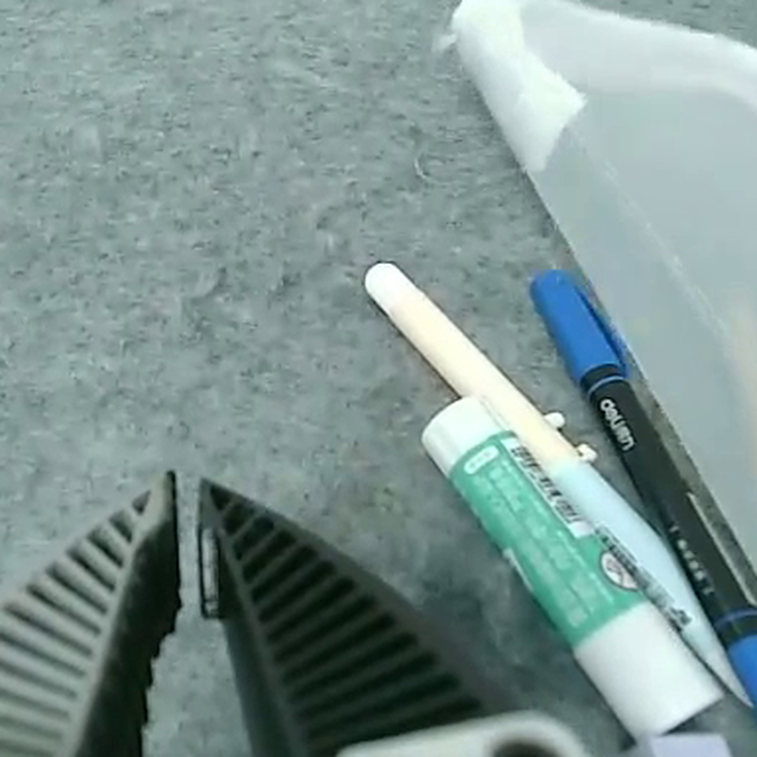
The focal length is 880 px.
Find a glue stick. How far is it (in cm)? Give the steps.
Position in the image: (634, 657)
Opposite edges: (441, 412), (683, 721)
Apparent size = sqrt((683 - 441)^2 + (721 - 412)^2) = 392 px
Real size: about 8.6 cm
Distance from the camera = focal length * real size / apparent size = 880 * 8.6 / 392 = 19.3 cm
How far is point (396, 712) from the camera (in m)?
0.085
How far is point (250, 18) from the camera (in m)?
0.367
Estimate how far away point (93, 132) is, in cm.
32.8
